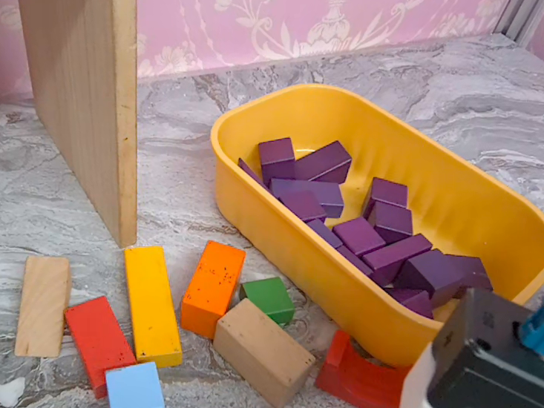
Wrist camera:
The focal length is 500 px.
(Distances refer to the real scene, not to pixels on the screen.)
Going straight from the point at x=167, y=363 to the point at x=476, y=401 covers 21.4cm.
The distance between the lens and the point at x=442, y=336 is 16.4cm.
Along the camera's viewing axis, the point at x=24, y=94 is 50.5cm out.
The camera sees the point at x=329, y=102 at a depth of 48.2cm.
The camera's distance to the point at x=175, y=44 is greater than its distance to the point at x=476, y=401 by 44.7cm.
The distance from the camera to the point at x=167, y=363 comes out to 31.3cm.
From the viewpoint of this photo, the point at x=82, y=289 is 34.5cm away.
